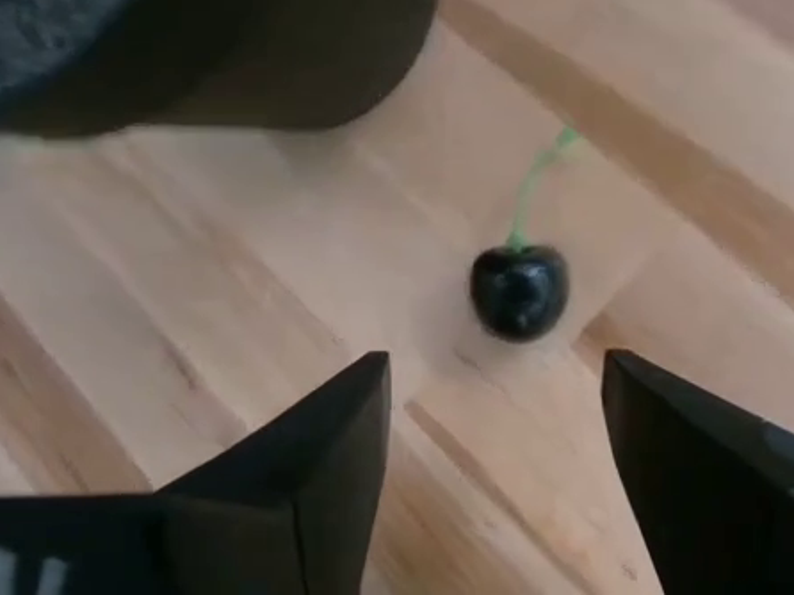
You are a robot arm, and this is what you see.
1. to get to the small dark cherry at column 518, row 289, which way does the gripper go and how far on each axis
Give it in centimetres.
0.6 cm to the right, 0.5 cm up, 3.1 cm forward
